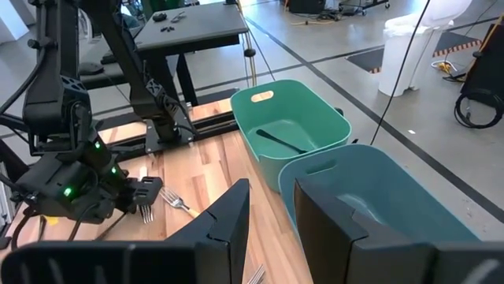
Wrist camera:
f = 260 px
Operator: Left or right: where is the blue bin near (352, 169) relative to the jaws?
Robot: right
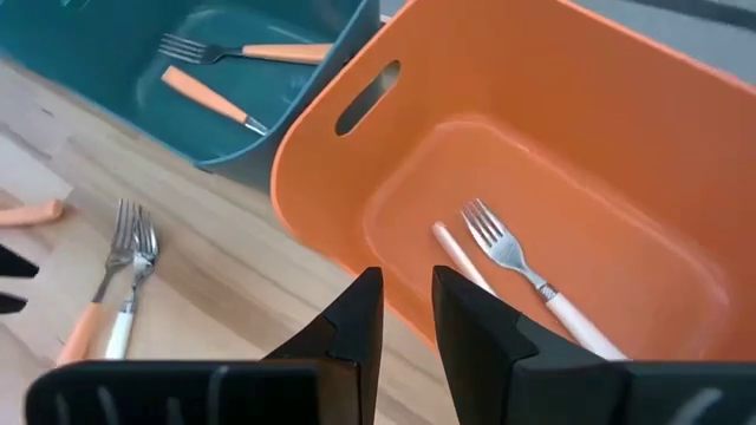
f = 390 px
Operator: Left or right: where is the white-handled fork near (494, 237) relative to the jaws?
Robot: right
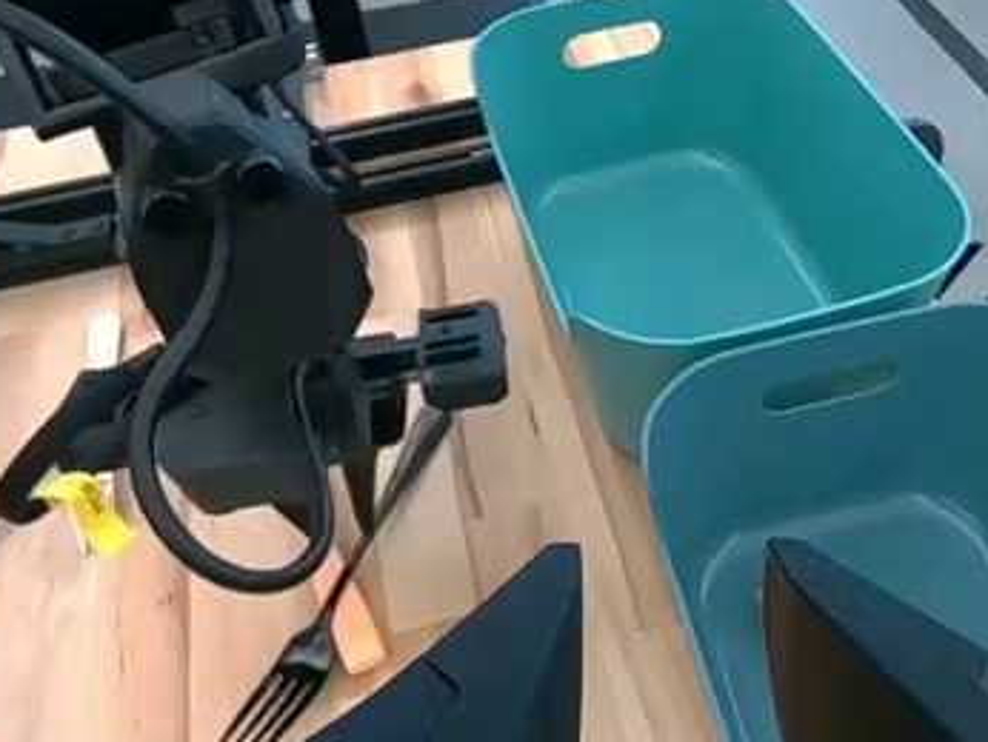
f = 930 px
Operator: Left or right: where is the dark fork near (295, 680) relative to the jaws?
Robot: left
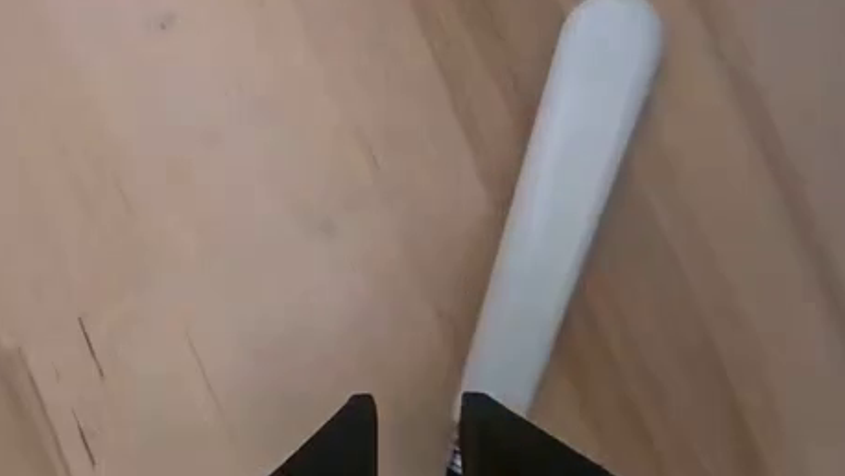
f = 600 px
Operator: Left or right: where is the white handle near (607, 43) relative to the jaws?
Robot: right
